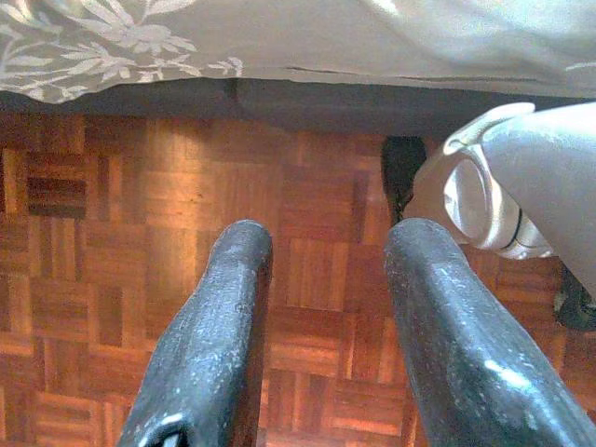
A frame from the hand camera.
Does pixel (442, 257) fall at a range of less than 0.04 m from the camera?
no
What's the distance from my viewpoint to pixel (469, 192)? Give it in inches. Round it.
11 in
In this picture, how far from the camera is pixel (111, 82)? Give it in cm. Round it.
45 cm
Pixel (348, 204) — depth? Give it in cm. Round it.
69 cm
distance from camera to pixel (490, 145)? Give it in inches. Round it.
10 in
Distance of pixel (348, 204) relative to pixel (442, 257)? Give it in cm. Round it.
62 cm
